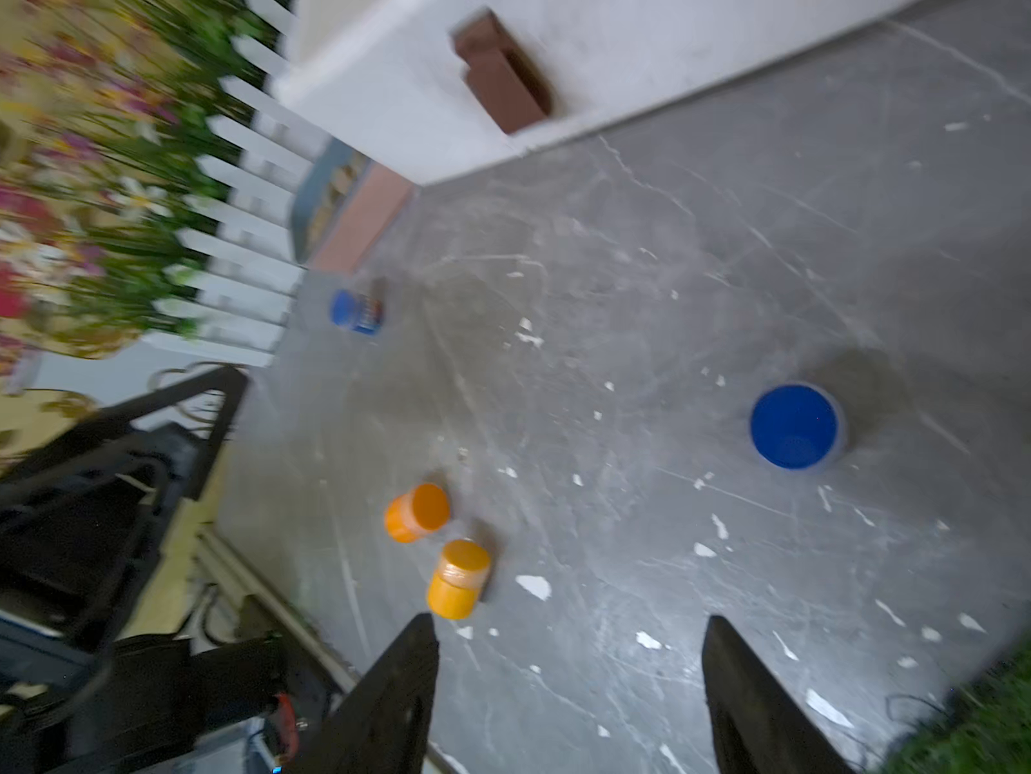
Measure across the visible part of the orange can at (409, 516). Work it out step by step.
Real size ≈ 4.9 cm
Edge pixels: (386, 528), (447, 498)
Size in pixels = sqrt((447 - 386)^2 + (528 - 498)^2) = 68 px
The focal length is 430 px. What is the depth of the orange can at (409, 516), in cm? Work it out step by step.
Distance from the camera = focal length * real size / size in pixels = 430 * 4.9 / 68 = 31.0 cm
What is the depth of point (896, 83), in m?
0.199
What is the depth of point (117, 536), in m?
0.195
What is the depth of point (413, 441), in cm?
35.6
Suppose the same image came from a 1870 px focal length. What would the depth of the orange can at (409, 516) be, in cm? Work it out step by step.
Distance from the camera = focal length * real size / size in pixels = 1870 * 4.9 / 68 = 134.8 cm
